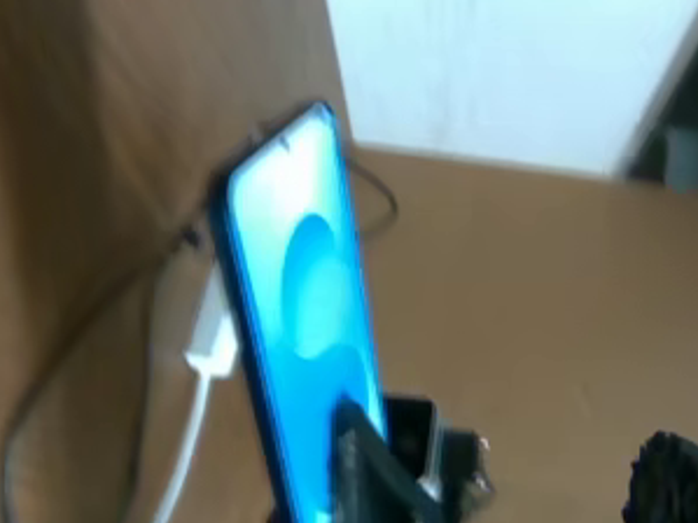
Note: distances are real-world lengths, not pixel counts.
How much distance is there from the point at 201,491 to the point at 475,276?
1.551 ft

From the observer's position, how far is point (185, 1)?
0.452m

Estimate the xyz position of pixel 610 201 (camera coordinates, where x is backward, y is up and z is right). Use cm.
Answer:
(-102.5, 8.0, 33.8)

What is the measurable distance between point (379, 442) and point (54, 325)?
20.1 centimetres

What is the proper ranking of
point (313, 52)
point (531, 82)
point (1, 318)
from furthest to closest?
point (531, 82)
point (313, 52)
point (1, 318)

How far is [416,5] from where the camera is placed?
2.500 ft

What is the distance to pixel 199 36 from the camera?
485 mm

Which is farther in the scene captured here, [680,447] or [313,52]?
[313,52]

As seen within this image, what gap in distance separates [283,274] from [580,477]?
32.04 inches

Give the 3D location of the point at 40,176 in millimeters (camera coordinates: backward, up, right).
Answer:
(-341, 40, -145)

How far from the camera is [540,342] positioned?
98.6 cm

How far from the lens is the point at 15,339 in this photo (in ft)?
1.156

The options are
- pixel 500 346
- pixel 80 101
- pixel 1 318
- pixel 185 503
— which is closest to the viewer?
pixel 1 318

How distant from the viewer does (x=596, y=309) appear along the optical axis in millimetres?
988

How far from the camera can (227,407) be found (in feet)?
2.409

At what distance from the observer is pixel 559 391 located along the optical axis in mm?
967

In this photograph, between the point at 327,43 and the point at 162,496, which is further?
the point at 327,43

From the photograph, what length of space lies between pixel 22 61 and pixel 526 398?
0.792m

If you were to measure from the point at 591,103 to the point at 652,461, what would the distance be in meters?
0.848

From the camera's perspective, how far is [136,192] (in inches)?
17.62

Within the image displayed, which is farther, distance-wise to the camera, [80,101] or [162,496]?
[162,496]

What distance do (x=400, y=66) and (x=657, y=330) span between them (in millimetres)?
450

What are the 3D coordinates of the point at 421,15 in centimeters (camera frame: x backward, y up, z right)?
(-77.4, 25.4, 7.3)
